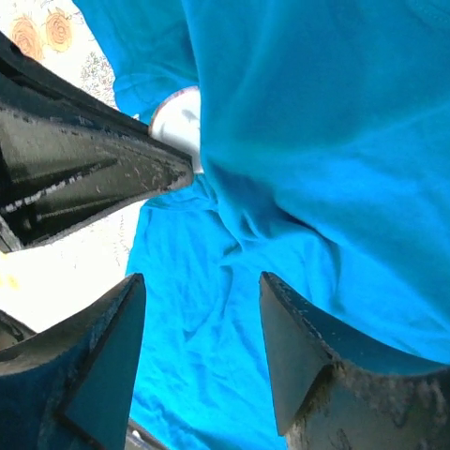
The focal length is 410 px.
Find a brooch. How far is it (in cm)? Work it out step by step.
Position in the image: (182, 123)
Opposite edges: (149, 132), (199, 130)
Apparent size = √((199 − 149)² + (132 − 130)²) = 50 px
Physical size ≈ 2.1 cm
Depth = focal length × physical size / apparent size = 410 × 2.1 / 50 = 17.2 cm
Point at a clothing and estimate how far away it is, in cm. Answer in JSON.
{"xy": [383, 169], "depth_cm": 21.2}
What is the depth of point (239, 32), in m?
0.219
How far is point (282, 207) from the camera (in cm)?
24.8
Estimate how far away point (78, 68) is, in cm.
29.9
